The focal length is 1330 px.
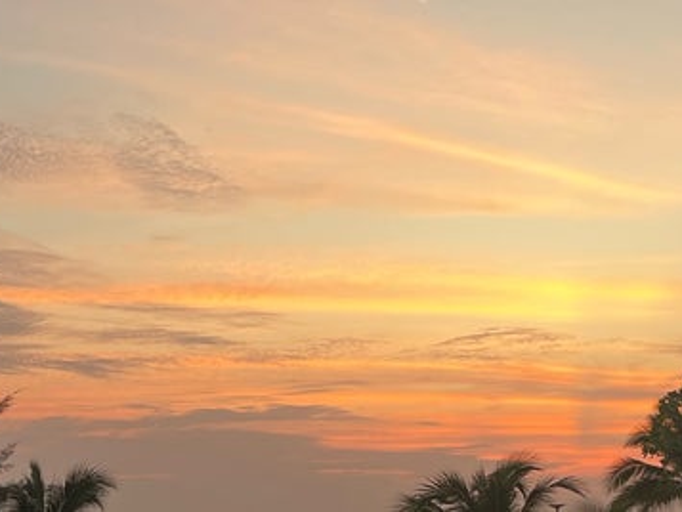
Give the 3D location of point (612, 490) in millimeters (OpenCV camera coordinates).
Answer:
(8071, 6969, 39193)

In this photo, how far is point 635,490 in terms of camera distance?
1563 inches

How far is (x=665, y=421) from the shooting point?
145 feet

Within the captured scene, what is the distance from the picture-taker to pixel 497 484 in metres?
21.0

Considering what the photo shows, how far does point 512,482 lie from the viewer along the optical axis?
69.2 feet

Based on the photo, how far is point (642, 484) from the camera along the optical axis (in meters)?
40.0

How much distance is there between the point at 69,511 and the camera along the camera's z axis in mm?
27513

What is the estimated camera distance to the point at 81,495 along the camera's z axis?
2758 centimetres

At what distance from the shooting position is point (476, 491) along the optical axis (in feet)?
69.6

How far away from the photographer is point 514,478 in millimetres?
21086

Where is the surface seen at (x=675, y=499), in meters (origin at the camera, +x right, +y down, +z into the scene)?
(10.29, 7.51, 40.43)
